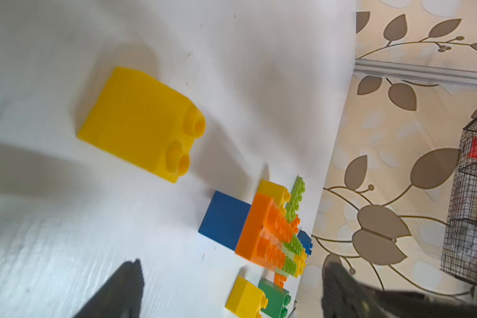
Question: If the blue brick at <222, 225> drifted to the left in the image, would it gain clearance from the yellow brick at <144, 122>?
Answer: No

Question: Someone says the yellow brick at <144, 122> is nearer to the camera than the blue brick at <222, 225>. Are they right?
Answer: Yes

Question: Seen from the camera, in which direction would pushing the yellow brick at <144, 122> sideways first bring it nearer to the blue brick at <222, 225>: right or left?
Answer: Right

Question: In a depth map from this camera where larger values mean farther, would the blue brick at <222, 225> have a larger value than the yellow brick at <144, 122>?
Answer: Yes

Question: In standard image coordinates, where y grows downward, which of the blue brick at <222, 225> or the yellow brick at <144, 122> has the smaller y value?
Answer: The yellow brick

